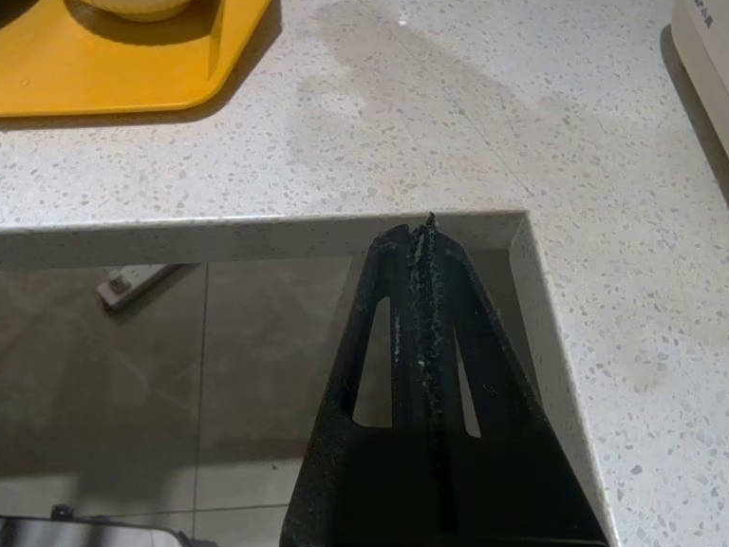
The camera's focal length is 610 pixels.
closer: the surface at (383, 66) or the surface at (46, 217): surface at (46, 217)
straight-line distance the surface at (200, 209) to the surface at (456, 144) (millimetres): 135
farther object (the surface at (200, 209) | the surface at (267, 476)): surface at (267, 476)
